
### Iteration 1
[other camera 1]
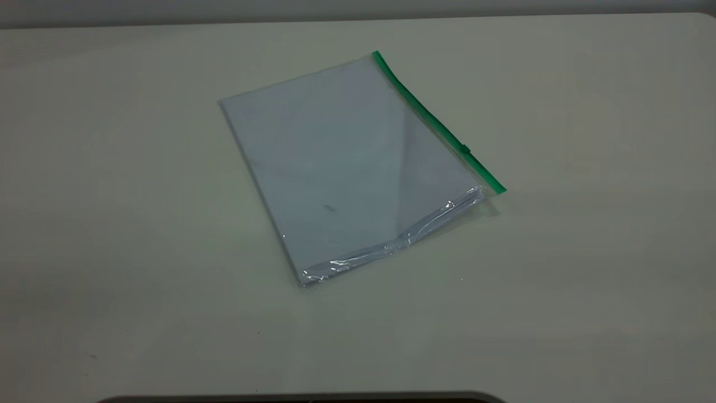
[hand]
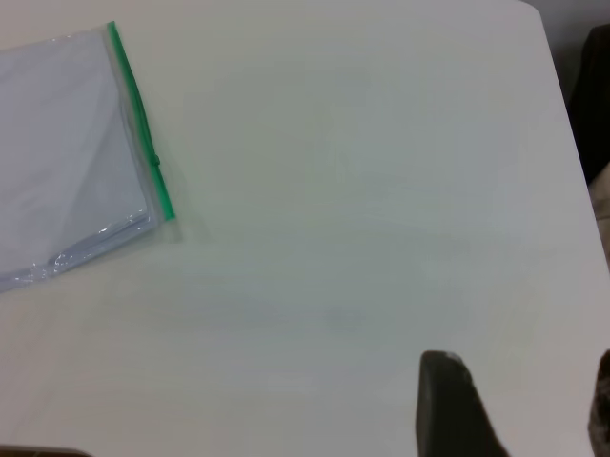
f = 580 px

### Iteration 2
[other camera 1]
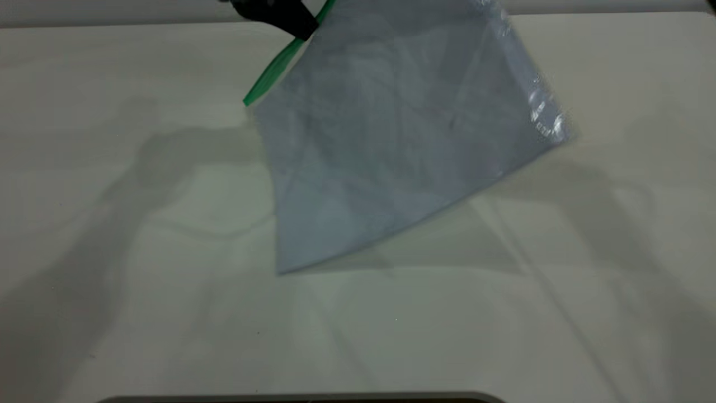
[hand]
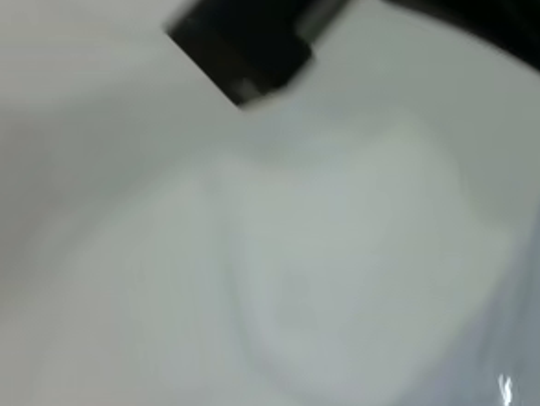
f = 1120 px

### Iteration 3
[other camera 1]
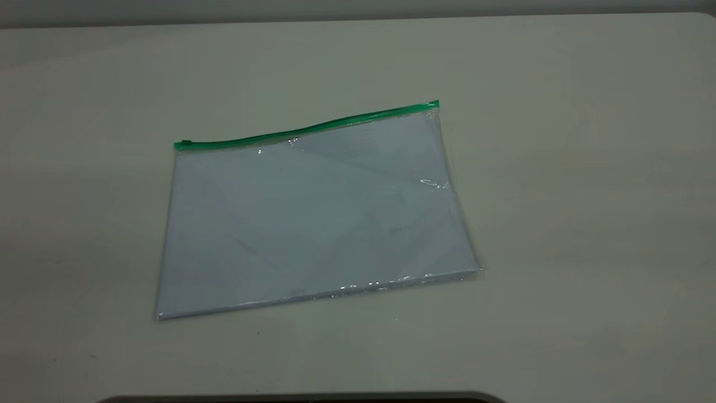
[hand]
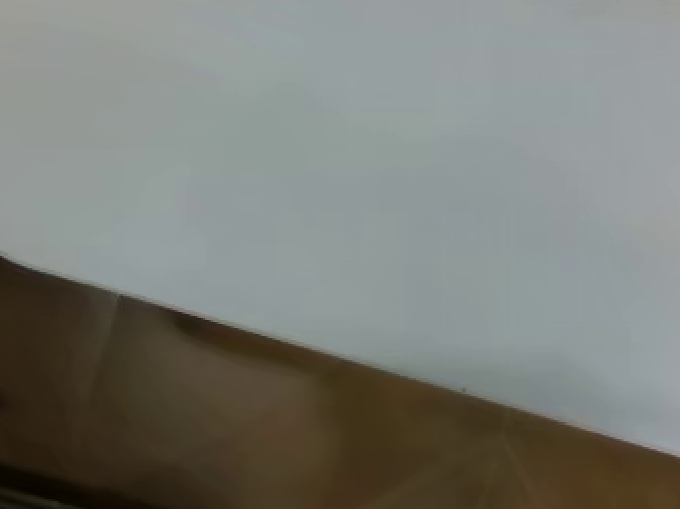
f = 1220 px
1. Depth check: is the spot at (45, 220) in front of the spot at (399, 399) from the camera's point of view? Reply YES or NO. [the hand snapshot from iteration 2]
NO.
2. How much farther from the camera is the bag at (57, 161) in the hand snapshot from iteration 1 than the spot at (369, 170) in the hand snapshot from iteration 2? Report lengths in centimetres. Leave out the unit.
13
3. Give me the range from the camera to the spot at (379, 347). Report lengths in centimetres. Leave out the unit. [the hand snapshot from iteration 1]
49
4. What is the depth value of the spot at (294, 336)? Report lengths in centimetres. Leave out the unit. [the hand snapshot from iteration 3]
41
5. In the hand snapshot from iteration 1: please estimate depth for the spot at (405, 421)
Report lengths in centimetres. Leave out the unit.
46
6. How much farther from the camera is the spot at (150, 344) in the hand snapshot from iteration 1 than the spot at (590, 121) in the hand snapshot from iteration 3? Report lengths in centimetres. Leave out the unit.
7
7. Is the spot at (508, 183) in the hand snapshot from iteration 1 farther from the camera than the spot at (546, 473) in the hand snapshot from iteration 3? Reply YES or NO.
NO.
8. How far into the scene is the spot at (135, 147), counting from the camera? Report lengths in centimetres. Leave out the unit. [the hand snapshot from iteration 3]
40
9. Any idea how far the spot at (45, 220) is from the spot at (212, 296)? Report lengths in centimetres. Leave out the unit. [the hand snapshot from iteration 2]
9
